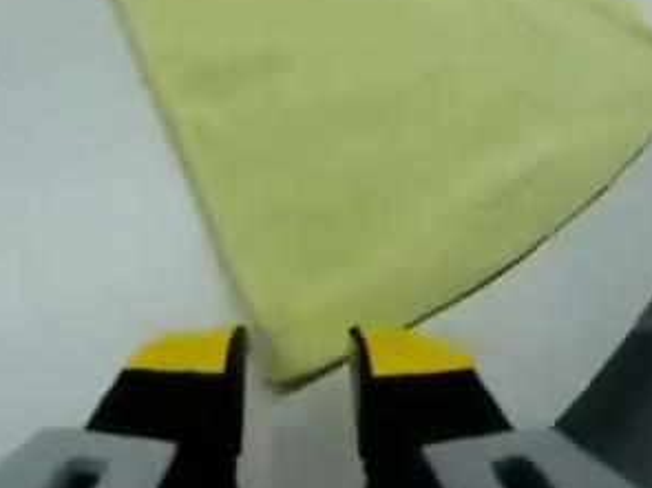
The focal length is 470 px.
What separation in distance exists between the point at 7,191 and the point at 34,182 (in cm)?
1.1

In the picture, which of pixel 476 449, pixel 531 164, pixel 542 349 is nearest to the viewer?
pixel 476 449

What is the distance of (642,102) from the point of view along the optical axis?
9.45 inches

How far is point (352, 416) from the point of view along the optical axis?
14.1 cm

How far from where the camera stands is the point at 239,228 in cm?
15.2

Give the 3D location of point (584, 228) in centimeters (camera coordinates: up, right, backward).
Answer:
(0.1, 11.8, -19.0)

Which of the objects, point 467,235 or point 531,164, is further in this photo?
point 531,164

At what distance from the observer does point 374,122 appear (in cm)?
18.0

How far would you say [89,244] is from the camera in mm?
137

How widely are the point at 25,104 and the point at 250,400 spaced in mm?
134

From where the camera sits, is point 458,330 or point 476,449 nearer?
point 476,449

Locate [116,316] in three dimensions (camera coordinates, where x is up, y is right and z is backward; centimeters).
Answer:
(-2.5, -6.3, -13.2)

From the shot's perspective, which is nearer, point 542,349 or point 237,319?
point 237,319

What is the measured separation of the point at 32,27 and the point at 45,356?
139 millimetres

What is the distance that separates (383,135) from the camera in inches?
7.04

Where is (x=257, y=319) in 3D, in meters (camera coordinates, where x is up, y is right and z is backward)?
(-0.024, -0.021, -0.144)

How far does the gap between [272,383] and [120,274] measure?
2.26 inches

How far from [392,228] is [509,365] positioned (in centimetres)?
6.8

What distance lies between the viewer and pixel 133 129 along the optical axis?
154 millimetres

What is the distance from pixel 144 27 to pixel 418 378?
16.8 centimetres

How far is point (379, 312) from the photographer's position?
155 millimetres

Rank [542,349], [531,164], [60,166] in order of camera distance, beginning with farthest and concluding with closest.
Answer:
[531,164] → [542,349] → [60,166]

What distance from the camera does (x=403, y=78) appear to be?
19.2 centimetres
